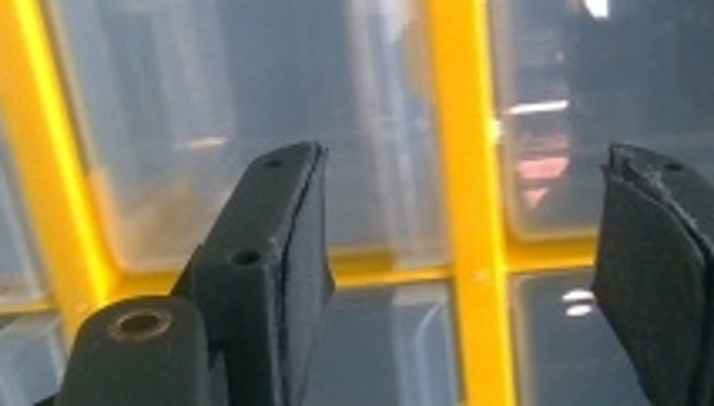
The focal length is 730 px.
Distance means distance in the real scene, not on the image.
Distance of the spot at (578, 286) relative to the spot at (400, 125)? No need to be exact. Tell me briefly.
Approximately 0.06 metres.
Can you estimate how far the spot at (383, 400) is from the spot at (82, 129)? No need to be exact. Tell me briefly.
Around 0.10 metres.
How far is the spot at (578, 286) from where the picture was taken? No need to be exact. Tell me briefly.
Depth: 0.17 metres.
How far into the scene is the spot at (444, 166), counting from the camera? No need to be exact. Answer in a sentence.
It's roughly 0.16 metres from the lens.
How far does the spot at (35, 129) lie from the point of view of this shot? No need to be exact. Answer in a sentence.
The camera is 0.16 metres from the spot at (35, 129).
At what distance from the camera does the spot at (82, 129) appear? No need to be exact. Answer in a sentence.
Its depth is about 0.17 metres.
